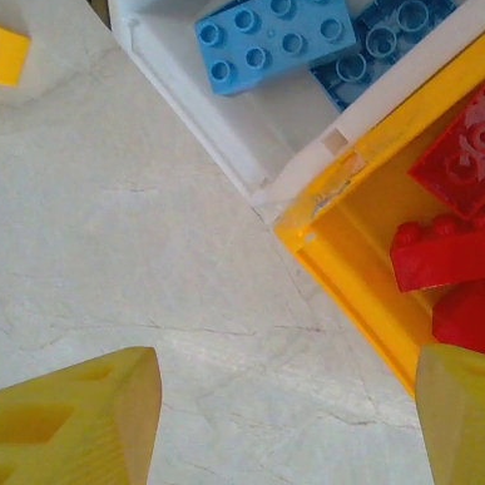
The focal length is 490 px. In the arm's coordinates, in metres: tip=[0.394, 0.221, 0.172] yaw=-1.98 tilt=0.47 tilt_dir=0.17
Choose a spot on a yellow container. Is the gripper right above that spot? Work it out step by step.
Yellow container: pixel (338, 227)
Going straight down, the gripper lands at: (367, 242)
Error right in the image ≈ -0.012 m
Error up in the image ≈ 0.008 m
Image right, in the arm's axes = (cos(yaw), sin(yaw)) = (cos(-1.98), sin(-1.98)) = (-0.398, -0.917)
Image up, in the arm's axes = (-sin(yaw), cos(yaw)) = (0.917, -0.398)
Move = error right × image right + error up × image up = -0.012 × (-0.398, -0.917) + 0.008 × (0.917, -0.398) = (0.012, 0.008) m
Target = tip + move = (0.394, 0.221) + (0.012, 0.008) = (0.406, 0.229) m
Distance to move = √(0.012² + 0.008²) = 0.014 m
Lined up (within 0.02 m)? 0.014 < 0.02, so yes
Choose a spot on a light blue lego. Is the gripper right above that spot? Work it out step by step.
Light blue lego: pixel (293, 26)
Going straight down, the gripper lands at: (367, 242)
Error right in the image ≈ -0.026 m
Error up in the image ≈ 0.092 m
Image right, in the arm's axes = (cos(yaw), sin(yaw)) = (cos(-1.98), sin(-1.98)) = (-0.398, -0.917)
Image up, in the arm's axes = (-sin(yaw), cos(yaw)) = (0.917, -0.398)
Move = error right × image right + error up × image up = -0.026 × (-0.398, -0.917) + 0.092 × (0.917, -0.398) = (0.095, -0.013) m
Target = tip + move = (0.394, 0.221) + (0.095, -0.013) = (0.489, 0.208) m
Distance to move = √(0.095² + (-0.013)²) = 0.096 m
Lined up (within 0.02 m)? 0.096 ≥ 0.02, so no
